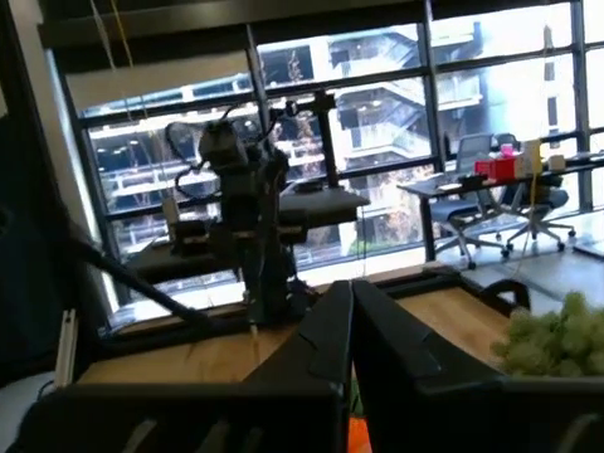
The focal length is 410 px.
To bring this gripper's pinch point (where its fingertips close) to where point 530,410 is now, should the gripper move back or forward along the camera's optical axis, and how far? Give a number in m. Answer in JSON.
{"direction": "back", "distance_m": 0.075}

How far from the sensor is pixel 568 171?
2663 millimetres

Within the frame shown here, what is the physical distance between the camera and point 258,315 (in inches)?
30.77

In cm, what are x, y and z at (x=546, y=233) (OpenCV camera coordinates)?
(218.8, 6.2, 354.4)

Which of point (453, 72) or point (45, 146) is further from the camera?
point (453, 72)

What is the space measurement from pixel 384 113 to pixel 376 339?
3.794 m

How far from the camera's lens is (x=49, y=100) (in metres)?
3.415

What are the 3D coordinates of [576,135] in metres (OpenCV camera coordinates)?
(2.618, -0.868, 3.760)

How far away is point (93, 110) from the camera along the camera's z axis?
3.531m

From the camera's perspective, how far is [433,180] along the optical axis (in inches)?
120.34

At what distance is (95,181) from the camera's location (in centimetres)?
360.3

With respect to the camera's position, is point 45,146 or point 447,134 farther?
point 447,134

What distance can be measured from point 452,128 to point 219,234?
3587 mm

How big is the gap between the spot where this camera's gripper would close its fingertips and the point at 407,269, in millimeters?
865

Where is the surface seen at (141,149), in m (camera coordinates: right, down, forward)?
(-1.389, -0.671, 3.583)

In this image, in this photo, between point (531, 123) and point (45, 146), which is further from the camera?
point (531, 123)

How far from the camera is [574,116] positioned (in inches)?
146.98

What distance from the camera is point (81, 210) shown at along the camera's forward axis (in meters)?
3.603

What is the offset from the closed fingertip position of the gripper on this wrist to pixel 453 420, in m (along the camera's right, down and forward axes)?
(0.002, 0.002, -0.065)

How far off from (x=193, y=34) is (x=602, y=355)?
3747 mm

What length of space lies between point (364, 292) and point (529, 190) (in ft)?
11.543

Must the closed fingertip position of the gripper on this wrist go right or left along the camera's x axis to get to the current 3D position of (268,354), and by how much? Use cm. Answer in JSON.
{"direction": "left", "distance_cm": 7.0}

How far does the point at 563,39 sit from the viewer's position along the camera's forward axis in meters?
3.613

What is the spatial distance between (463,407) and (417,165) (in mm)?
3869

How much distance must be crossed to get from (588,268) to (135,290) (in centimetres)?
348.0
